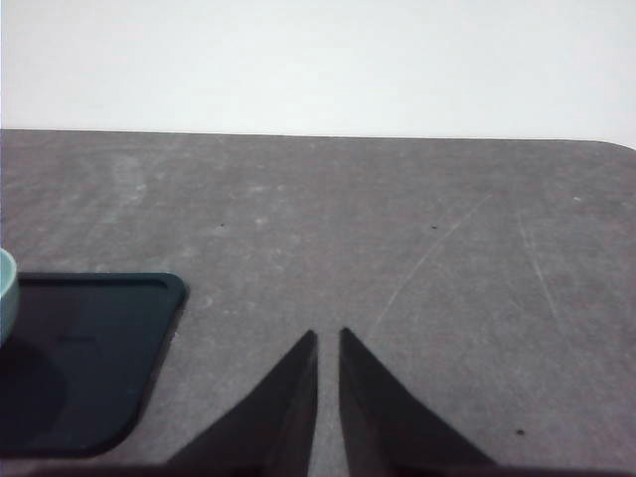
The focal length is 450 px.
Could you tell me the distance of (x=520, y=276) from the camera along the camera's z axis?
41.2 centimetres

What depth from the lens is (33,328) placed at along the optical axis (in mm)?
330

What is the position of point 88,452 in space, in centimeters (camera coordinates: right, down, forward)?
(-13.1, 12.0, 24.9)

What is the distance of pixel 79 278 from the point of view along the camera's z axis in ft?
1.23

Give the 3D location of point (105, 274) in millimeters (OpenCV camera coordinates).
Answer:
(-186, 32, 381)

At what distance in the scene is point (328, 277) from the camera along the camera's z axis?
40.1cm

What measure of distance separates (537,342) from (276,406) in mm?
312

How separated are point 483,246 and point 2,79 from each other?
0.73 m

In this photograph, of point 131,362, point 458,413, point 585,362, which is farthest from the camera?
point 585,362

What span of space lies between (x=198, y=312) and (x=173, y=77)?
0.46 meters

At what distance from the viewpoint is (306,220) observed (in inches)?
19.28

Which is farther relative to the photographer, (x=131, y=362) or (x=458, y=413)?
(x=131, y=362)

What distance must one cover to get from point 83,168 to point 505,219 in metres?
0.53

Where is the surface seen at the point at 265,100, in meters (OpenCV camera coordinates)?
(-0.093, -0.212, 0.697)

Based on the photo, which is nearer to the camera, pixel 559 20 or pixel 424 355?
pixel 424 355

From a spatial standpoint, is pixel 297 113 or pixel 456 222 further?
pixel 297 113

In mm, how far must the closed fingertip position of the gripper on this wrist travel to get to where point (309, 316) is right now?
236

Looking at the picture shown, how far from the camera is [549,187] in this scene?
0.58 metres

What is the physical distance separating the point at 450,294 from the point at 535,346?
7.7 centimetres

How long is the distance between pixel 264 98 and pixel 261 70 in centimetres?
4.2

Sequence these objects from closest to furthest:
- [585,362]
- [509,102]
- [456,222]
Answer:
1. [585,362]
2. [456,222]
3. [509,102]

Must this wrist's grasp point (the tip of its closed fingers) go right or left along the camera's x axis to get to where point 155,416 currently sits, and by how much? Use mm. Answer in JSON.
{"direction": "left", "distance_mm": 105}

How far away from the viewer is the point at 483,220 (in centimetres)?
50.3

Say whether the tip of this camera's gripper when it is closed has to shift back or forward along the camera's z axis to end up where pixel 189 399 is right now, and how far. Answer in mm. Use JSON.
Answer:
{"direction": "forward", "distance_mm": 162}

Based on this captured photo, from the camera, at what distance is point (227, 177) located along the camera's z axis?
0.58 meters

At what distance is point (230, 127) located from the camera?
2.356 ft

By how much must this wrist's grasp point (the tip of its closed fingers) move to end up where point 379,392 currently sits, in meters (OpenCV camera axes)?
(0.009, 0.000, -0.036)
